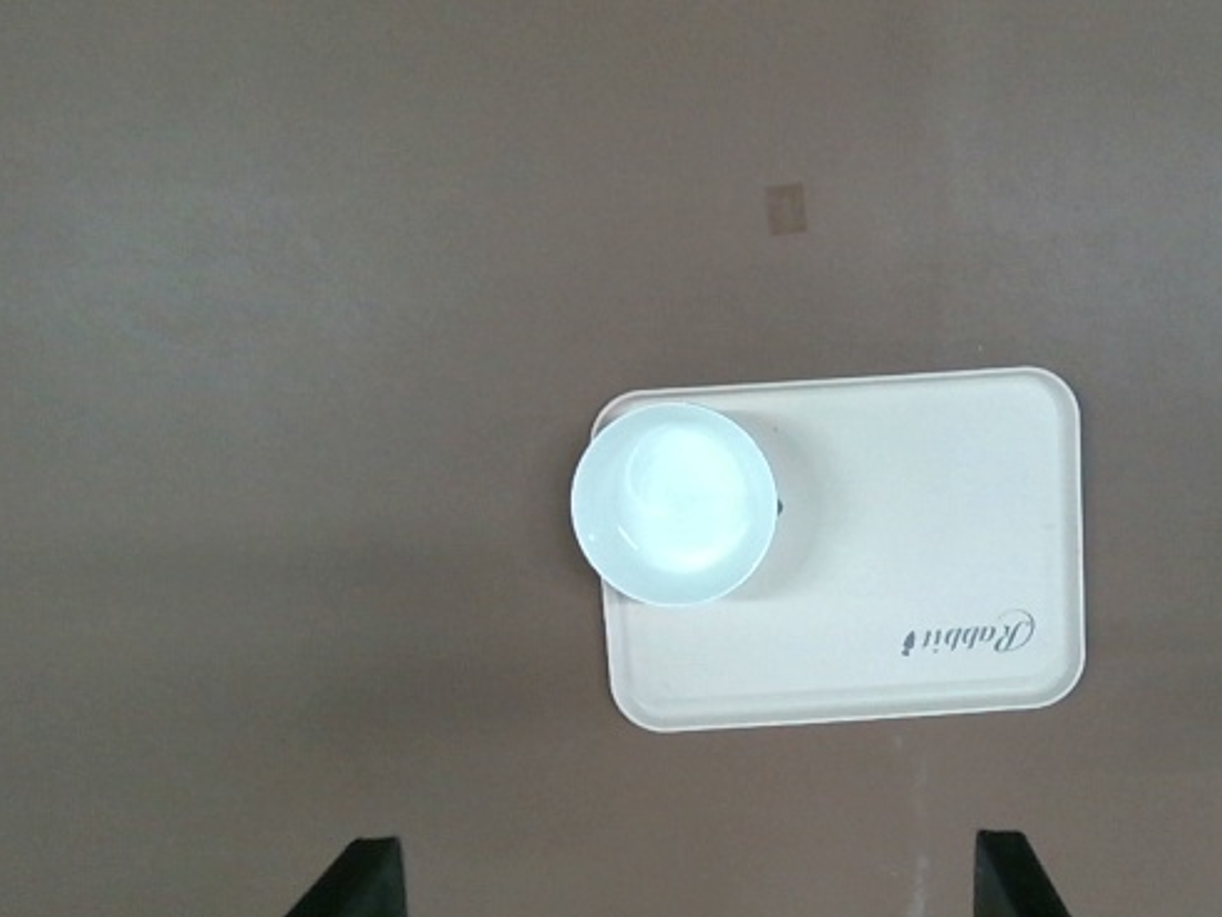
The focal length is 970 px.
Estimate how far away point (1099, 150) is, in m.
0.586
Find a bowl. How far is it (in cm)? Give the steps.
Location: (674, 488)
Edge pixels: (572, 504), (776, 504)
Apparent size = 776 − 572 = 204 px
True size ≈ 11.8 cm
Depth = focal length × true size ÷ apparent size = 970 × 11.8 ÷ 204 = 56.1 cm
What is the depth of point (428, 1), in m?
0.574
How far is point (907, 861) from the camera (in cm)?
63.6
